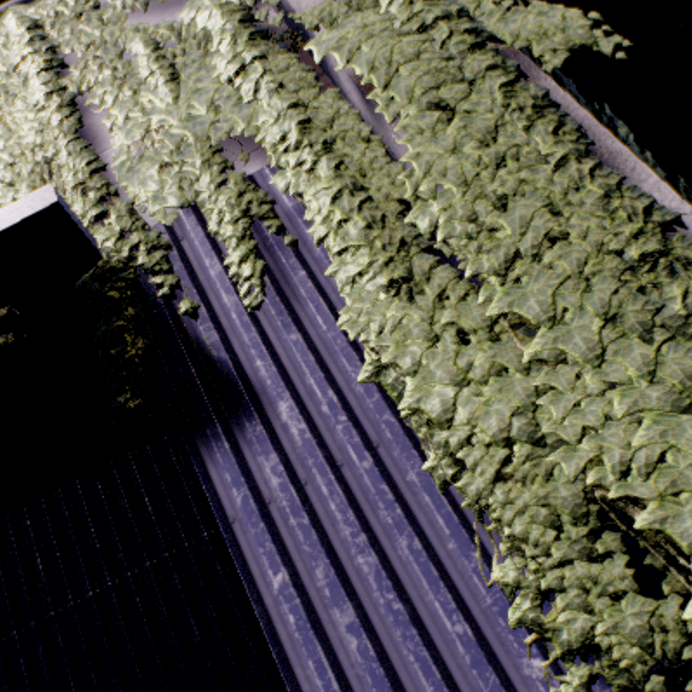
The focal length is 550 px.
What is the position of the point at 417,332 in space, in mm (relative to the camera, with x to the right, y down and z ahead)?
(276, -47, 2312)

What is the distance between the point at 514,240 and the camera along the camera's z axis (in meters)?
2.26

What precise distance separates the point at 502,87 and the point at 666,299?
1131mm

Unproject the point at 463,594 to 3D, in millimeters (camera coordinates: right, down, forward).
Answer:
(415, 888, 1974)

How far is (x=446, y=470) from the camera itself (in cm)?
214

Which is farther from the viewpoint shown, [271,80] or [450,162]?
[271,80]

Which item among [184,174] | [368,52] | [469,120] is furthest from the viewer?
[184,174]

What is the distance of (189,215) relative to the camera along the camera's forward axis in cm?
287

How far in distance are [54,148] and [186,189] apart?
2.91 feet

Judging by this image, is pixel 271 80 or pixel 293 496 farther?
pixel 271 80

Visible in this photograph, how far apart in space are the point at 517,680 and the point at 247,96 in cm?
295

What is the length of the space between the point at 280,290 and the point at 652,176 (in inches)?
62.0

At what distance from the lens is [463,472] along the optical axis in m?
2.12

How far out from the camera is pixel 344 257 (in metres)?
2.59

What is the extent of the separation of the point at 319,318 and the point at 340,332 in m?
0.12

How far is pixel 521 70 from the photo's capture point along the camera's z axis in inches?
106

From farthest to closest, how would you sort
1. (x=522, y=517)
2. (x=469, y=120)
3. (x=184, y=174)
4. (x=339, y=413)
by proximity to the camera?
(x=184, y=174)
(x=469, y=120)
(x=339, y=413)
(x=522, y=517)

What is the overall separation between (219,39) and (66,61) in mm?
1109

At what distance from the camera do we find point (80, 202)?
288 cm

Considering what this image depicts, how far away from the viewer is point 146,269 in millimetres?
2677

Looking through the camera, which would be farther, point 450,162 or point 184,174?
point 184,174

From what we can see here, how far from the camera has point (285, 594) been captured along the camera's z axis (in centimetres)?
201

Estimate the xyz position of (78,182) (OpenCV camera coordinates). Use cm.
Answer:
(-144, -87, 292)
